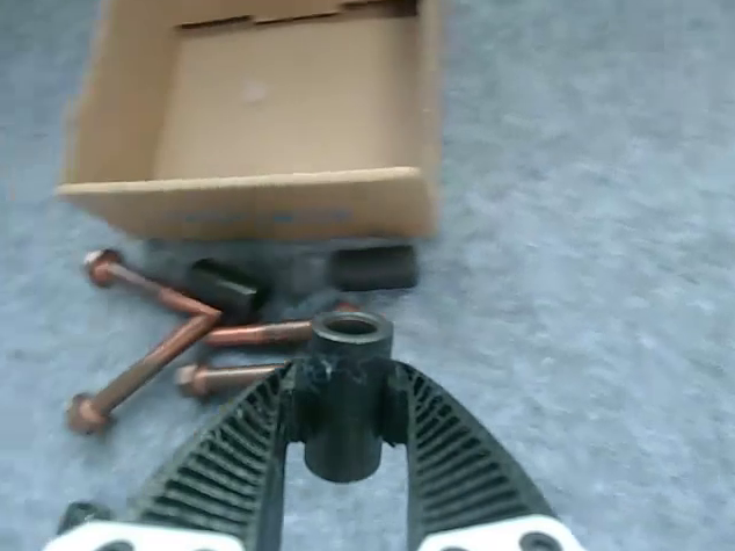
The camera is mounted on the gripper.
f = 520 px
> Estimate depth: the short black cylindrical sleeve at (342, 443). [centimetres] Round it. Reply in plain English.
Measured from the camera, the short black cylindrical sleeve at (342, 443) is 12 cm away.
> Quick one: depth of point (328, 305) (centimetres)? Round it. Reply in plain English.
The camera is separated from point (328, 305) by 23 cm.
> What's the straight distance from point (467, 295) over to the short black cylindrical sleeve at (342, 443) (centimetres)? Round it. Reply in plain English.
Measured point to point, point (467, 295) and the short black cylindrical sleeve at (342, 443) are 12 cm apart.
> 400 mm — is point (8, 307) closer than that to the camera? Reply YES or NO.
YES
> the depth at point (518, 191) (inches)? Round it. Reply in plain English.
The z-distance from the camera to point (518, 191) is 9 in.
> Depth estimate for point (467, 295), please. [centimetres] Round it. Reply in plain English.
Seen from the camera, point (467, 295) lies at a depth of 22 cm.
